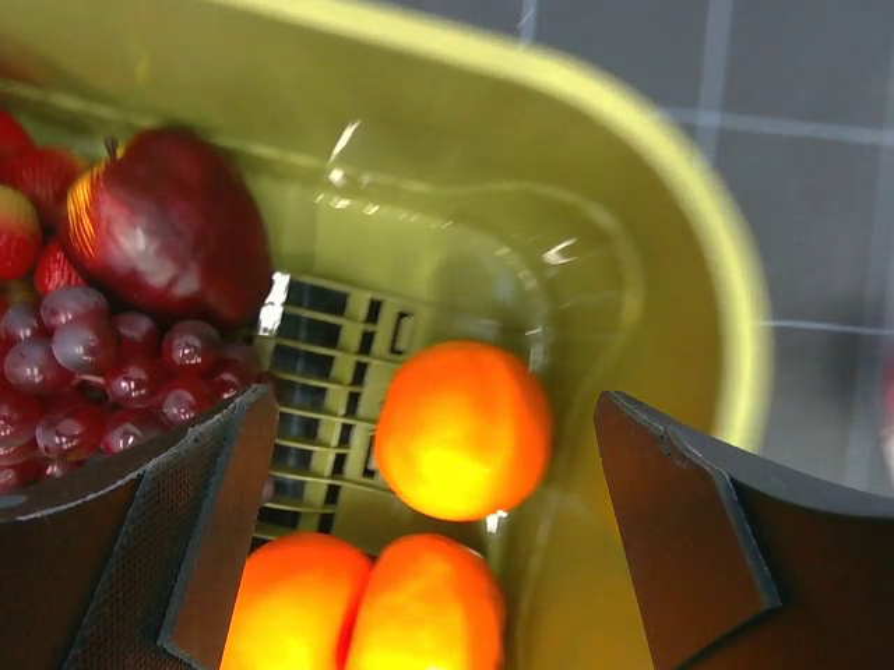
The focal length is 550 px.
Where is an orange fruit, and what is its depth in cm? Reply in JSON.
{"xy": [464, 433], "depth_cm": 20.0}
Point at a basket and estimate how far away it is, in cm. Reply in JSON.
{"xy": [495, 226], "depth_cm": 26.0}
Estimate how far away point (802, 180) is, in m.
0.299
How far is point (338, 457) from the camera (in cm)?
27.4
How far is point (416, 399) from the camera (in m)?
0.209
